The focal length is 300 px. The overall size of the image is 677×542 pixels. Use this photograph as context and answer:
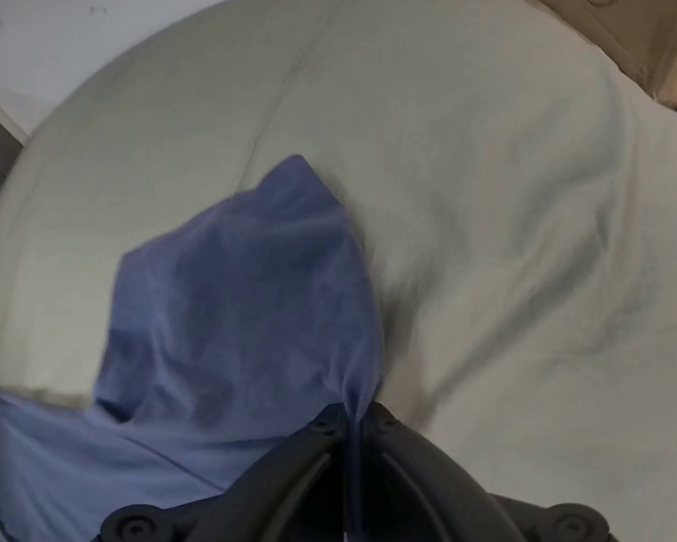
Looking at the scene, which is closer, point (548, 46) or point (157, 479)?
point (157, 479)

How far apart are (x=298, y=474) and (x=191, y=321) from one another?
12.9 cm

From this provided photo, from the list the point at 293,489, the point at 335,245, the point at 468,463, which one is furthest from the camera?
the point at 335,245

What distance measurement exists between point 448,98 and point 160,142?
25.5 centimetres

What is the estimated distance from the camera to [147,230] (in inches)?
7.78

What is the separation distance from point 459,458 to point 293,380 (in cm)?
8.8

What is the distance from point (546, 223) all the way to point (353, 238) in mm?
106

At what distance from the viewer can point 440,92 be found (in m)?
0.19

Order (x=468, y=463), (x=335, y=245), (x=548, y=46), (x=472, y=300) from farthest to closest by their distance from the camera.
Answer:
(x=548, y=46) → (x=335, y=245) → (x=472, y=300) → (x=468, y=463)

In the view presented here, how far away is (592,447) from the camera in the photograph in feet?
0.30

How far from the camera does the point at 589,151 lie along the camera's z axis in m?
0.15

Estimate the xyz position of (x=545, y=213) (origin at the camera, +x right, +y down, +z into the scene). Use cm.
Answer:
(11.4, -3.3, 14.0)

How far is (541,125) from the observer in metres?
0.17

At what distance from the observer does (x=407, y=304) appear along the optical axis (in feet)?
0.45

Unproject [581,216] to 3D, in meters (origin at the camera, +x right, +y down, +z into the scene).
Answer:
(0.138, -0.033, 0.135)

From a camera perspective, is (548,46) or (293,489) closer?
(293,489)

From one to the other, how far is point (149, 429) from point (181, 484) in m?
0.04

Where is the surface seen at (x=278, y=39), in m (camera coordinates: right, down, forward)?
(-0.074, -0.274, 0.289)

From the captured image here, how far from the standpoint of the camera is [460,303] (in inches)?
5.21

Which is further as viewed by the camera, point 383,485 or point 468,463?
point 468,463

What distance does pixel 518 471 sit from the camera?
0.317ft

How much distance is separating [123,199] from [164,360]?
0.16 metres

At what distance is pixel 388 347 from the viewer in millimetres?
131
